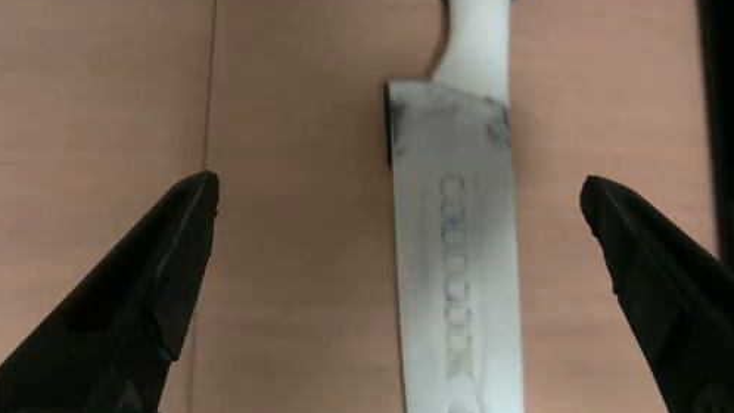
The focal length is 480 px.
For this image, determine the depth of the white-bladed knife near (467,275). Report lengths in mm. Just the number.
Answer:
171
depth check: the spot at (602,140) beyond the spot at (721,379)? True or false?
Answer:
true
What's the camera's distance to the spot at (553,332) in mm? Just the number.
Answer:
177
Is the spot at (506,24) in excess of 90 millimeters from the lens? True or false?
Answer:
true
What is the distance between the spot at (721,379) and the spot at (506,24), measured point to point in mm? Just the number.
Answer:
150
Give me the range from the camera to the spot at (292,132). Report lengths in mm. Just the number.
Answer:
187
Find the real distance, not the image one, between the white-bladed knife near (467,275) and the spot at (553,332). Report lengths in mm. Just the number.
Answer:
40
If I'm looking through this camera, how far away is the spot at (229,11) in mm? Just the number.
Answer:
196
